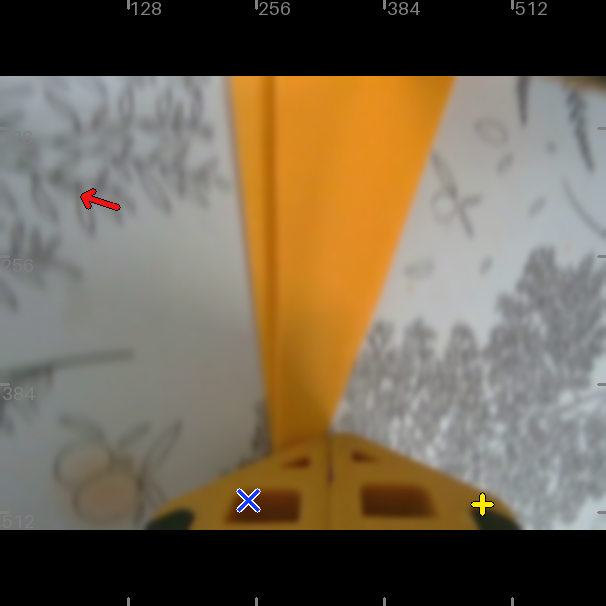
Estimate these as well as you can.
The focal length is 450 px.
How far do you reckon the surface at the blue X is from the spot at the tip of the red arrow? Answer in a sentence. Between the surface at the blue X and the spot at the tip of the red arrow, the distance is 0.054 m.
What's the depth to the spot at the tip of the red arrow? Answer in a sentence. The spot at the tip of the red arrow sits 0.069 m from the camera.
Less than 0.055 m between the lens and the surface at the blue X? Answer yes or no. No.
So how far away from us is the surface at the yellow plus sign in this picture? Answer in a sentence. The photo places the surface at the yellow plus sign at a depth of 0.063 m.
